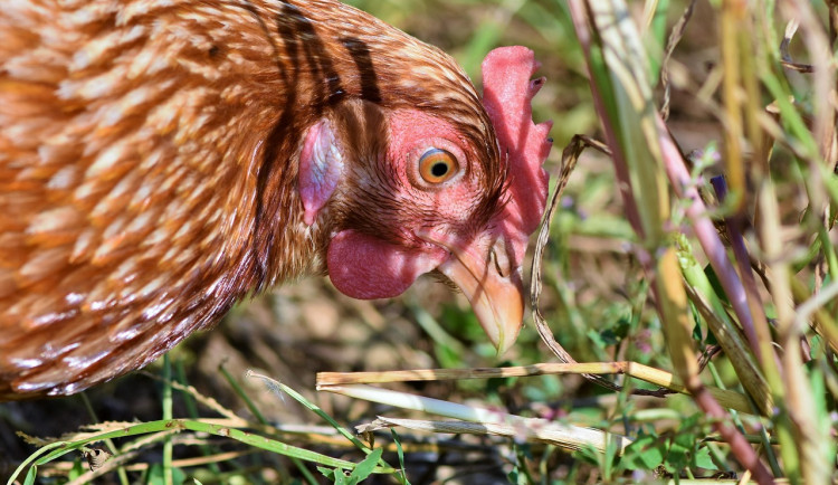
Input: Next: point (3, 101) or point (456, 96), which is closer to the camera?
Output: point (3, 101)
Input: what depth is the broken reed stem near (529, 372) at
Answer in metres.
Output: 0.277
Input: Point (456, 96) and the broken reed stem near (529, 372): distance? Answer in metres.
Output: 0.066
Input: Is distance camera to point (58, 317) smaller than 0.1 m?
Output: No.
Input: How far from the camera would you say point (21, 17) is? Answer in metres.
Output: 0.264
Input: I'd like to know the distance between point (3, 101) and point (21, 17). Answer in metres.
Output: 0.019
